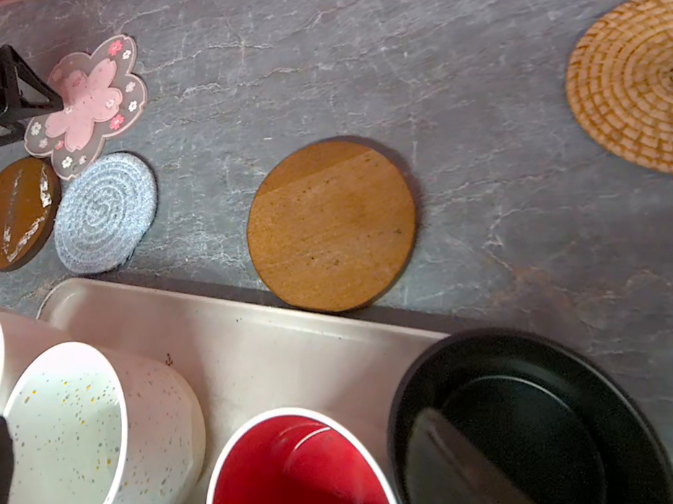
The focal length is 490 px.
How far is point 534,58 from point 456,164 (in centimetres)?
7.8

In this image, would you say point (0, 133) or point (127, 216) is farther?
point (0, 133)

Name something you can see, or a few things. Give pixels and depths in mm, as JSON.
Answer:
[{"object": "black cup", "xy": [570, 424], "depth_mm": 272}, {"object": "speckled white cup", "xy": [74, 439], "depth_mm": 299}]

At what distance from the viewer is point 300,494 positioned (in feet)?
0.947

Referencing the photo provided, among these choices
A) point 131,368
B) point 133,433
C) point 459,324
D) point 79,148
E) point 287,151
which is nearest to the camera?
point 133,433

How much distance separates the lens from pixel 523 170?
1.042 ft

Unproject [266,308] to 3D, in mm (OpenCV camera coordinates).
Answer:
(-46, 33, 317)

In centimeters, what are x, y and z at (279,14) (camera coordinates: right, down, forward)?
(-4.8, -19.1, 40.0)

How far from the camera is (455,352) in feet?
0.724

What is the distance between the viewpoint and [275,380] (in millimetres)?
317

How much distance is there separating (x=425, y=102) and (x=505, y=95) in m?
0.045

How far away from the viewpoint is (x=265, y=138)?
371mm

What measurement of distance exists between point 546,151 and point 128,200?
0.299m

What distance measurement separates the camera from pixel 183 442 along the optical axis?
278mm

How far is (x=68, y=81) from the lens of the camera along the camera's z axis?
45.4 cm

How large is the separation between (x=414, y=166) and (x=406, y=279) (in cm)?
7.0

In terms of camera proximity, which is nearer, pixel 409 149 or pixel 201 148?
pixel 409 149

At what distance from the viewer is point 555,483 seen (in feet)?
0.879
